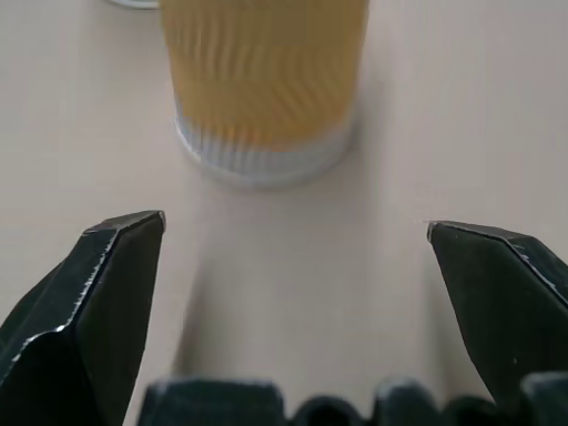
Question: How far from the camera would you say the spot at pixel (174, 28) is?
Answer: It's about 11.7 cm away.

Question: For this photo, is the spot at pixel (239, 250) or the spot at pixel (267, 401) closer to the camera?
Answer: The spot at pixel (267, 401) is the nearer one.

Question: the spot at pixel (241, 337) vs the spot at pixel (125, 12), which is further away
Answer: The spot at pixel (125, 12) is more distant.

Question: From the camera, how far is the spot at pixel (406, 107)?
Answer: 17.5 cm, roughly.

